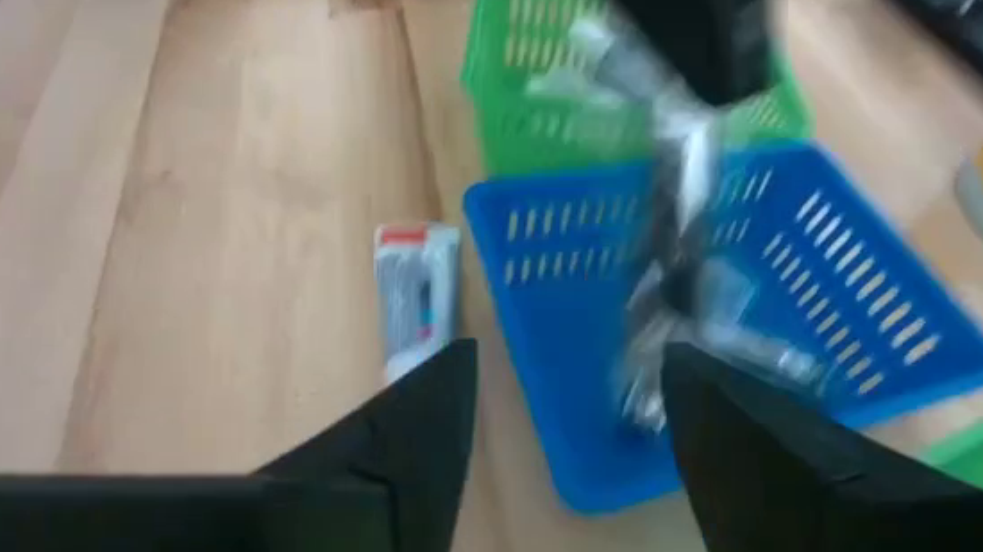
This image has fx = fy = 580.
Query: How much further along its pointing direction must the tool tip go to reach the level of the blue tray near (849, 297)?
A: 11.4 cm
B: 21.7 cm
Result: A
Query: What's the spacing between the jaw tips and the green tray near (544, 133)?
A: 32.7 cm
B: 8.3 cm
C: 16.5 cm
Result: C
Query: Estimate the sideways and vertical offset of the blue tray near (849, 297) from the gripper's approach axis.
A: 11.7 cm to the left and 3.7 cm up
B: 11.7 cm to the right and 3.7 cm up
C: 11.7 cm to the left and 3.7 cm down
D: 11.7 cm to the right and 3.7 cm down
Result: D
